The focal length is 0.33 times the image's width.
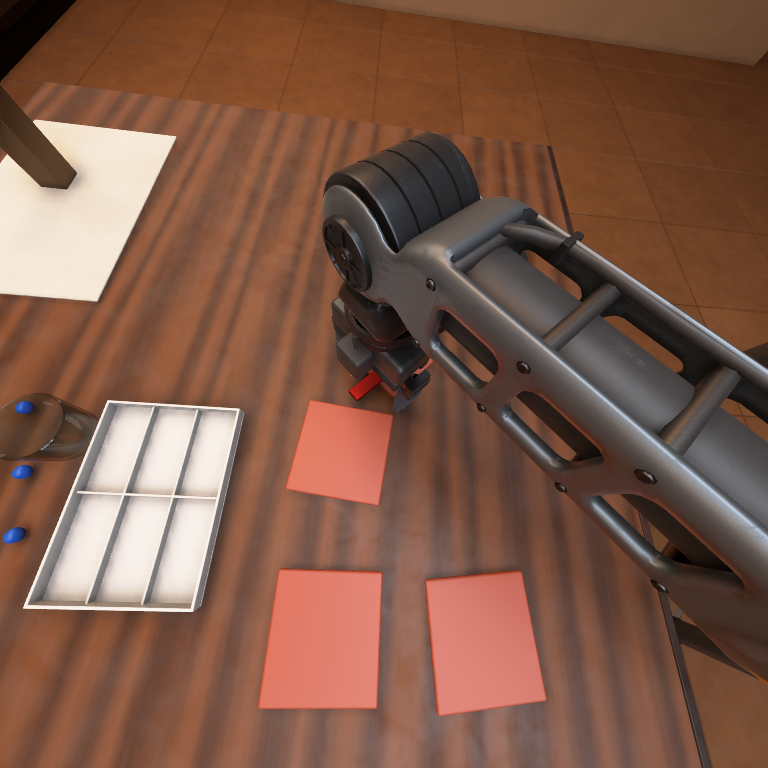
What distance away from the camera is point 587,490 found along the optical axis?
11.9 cm

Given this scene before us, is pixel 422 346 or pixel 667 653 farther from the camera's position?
pixel 667 653

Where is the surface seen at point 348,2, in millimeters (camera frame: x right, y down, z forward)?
(-295, -3175, 2401)

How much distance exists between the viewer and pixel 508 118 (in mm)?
2009

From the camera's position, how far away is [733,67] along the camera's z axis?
259.3cm

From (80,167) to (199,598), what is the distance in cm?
67.9

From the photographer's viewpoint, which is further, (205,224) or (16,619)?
(205,224)

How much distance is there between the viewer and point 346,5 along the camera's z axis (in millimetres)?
2397

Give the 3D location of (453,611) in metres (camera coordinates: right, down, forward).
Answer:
(0.072, 0.236, 0.299)

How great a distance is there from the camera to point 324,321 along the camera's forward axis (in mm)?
416

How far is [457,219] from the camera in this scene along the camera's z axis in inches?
5.09

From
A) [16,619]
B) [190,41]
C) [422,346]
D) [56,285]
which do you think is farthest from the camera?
[190,41]

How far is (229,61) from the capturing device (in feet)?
6.468

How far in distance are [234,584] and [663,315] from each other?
1.298ft

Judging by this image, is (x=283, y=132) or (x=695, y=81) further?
(x=695, y=81)

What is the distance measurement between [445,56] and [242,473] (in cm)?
331.9

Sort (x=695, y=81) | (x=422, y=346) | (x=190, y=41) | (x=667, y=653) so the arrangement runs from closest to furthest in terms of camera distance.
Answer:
(x=422, y=346)
(x=667, y=653)
(x=190, y=41)
(x=695, y=81)

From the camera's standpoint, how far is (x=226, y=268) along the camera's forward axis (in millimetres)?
434

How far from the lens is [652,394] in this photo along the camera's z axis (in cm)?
10.2

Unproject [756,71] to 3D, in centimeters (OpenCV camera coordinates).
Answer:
(336.1, -282.0, 260.4)

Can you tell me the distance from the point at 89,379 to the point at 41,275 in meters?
0.185

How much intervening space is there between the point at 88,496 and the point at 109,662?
0.157 m

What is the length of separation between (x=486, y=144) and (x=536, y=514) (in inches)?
27.52
